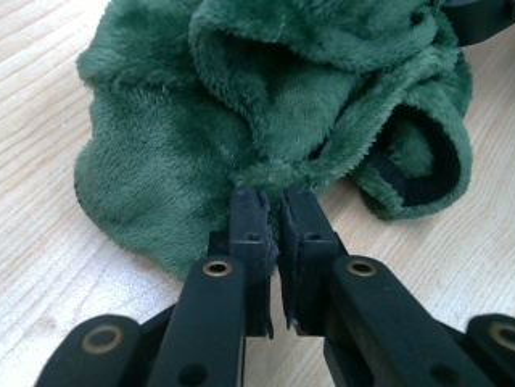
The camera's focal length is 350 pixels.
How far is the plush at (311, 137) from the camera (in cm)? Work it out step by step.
Physical span: about 12.4 cm
Edges: (92, 137), (467, 137)
Span in the image = 467 - 92 = 375 px
Distance = focal length * physical span / span in the image = 350 * 12.4 / 375 = 11.6 cm
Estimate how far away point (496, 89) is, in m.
0.181
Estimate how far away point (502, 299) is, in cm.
13.9
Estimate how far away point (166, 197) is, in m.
0.115
